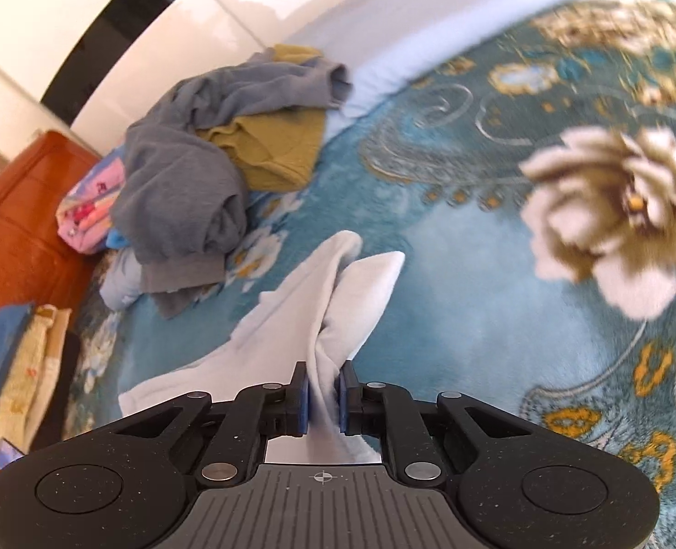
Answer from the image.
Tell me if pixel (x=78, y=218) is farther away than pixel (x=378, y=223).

yes

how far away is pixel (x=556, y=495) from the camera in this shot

4.3 centimeters

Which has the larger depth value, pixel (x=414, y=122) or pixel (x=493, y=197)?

pixel (x=414, y=122)

